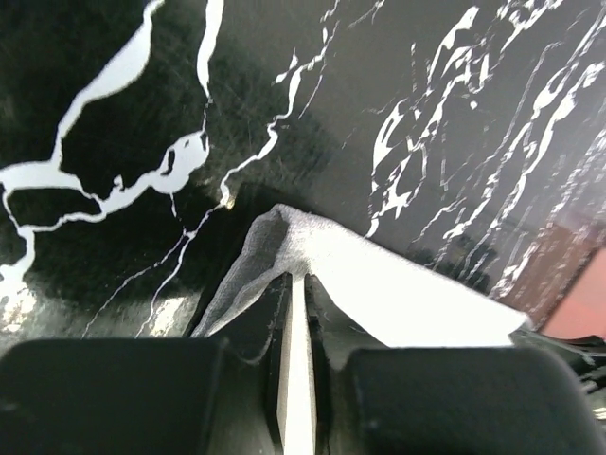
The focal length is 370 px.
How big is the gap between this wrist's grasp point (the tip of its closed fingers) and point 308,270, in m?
0.01

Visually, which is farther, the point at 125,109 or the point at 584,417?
the point at 125,109

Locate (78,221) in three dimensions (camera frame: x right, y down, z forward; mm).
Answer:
(-59, -3, 95)

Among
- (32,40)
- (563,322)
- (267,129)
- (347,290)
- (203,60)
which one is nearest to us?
(32,40)

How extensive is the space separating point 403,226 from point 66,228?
0.15 m

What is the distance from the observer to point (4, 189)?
3.24 inches

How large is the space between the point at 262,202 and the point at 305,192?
0.062 ft

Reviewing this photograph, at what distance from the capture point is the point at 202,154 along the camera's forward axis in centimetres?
10.8

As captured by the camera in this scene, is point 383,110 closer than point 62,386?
No

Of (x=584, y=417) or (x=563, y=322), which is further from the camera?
(x=563, y=322)

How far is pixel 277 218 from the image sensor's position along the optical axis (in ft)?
0.45

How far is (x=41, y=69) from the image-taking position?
77 millimetres

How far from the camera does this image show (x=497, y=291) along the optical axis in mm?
373

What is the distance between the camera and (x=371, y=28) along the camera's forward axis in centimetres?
12.6

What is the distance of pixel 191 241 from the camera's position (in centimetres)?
12.0

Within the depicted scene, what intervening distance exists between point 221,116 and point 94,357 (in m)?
0.09

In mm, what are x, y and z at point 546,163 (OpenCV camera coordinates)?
(194, -54, 293)

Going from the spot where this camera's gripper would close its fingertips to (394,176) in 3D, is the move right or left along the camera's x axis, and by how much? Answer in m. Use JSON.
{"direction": "right", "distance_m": 0.044}

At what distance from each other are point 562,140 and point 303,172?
0.27m

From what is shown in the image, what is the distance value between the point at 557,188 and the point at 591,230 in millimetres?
279

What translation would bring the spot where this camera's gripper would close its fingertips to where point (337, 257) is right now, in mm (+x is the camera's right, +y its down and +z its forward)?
(17, -7, 22)

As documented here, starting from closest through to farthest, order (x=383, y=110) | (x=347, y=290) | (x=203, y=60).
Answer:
1. (x=203, y=60)
2. (x=383, y=110)
3. (x=347, y=290)

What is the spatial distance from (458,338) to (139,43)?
1.165 feet

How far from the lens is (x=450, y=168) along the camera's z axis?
0.20 meters

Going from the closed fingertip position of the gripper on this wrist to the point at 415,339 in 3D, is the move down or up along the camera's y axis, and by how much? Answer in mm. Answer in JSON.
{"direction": "down", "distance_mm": 66}

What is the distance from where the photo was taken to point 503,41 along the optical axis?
7.03 inches

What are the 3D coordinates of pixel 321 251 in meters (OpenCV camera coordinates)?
(0.007, 0.009, 0.160)
